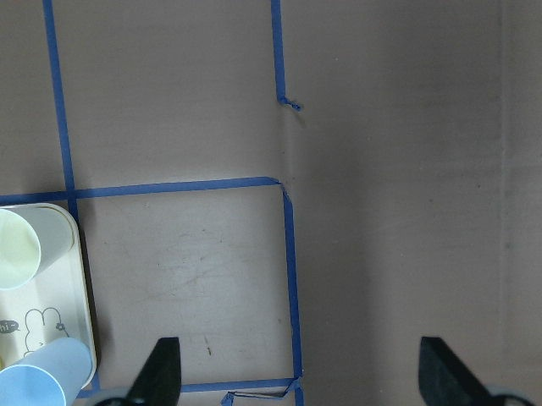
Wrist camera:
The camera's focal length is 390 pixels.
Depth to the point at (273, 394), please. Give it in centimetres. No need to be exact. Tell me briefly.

From the viewpoint of this photo, the point at (273, 394) is 46 centimetres away.

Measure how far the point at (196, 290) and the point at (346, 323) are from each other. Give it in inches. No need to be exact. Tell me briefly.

The point at (196, 290) and the point at (346, 323) sit about 7 inches from each other.

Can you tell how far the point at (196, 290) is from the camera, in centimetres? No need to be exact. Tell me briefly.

The point at (196, 290) sits 45 centimetres from the camera.

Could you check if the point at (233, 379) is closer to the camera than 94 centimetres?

yes

